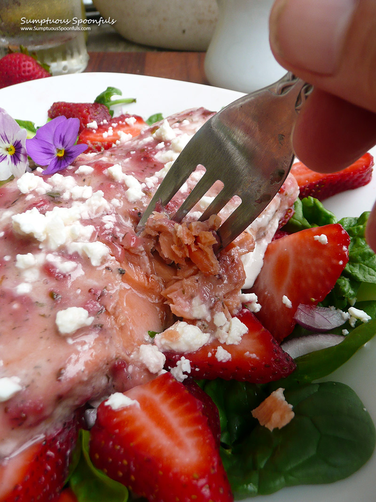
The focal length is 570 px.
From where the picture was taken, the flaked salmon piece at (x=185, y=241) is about 150 millimetres away.
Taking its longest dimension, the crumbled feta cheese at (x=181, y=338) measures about 15 millimetres.
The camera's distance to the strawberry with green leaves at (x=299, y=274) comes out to 168 millimetres.
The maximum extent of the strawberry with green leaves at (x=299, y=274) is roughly 37 millimetres.
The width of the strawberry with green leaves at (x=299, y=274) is 22 millimetres.
